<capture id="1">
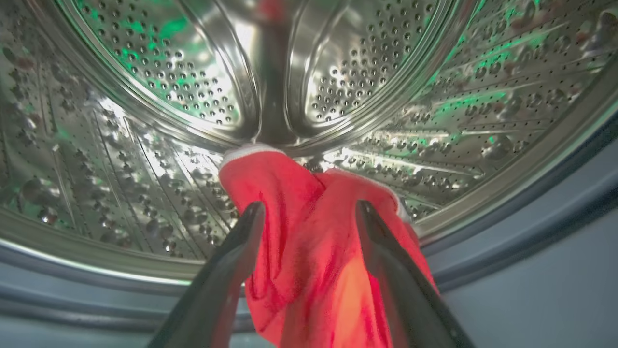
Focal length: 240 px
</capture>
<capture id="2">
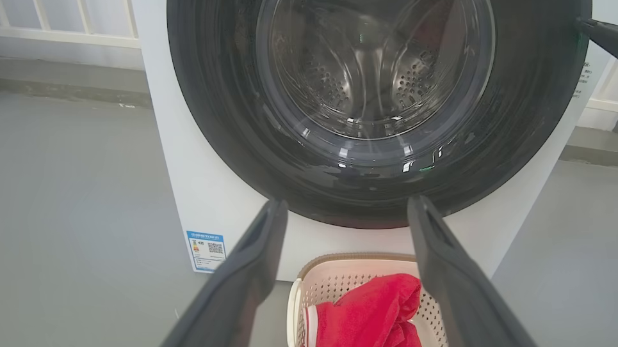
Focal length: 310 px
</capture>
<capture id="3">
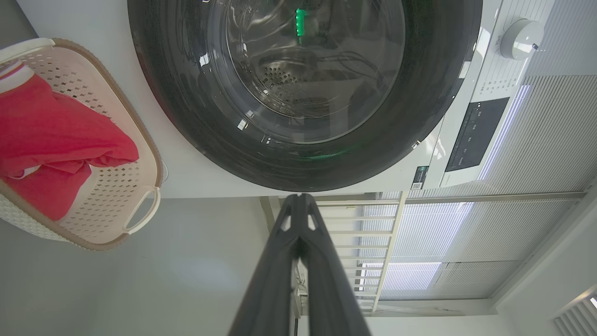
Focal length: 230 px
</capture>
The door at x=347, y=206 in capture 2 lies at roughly 480 mm from the camera.
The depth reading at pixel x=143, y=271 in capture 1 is 162 mm.
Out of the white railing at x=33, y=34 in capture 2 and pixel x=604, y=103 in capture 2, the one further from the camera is the white railing at x=33, y=34 in capture 2.
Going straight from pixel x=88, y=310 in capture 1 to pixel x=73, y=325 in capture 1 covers 10 mm.
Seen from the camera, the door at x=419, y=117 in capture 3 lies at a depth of 373 mm.
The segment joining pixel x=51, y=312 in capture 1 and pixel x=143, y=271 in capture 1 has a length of 50 mm.
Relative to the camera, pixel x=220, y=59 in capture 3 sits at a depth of 397 mm.
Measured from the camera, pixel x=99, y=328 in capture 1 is 131 mm away.
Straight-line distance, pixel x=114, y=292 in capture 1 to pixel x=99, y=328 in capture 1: 21 mm.
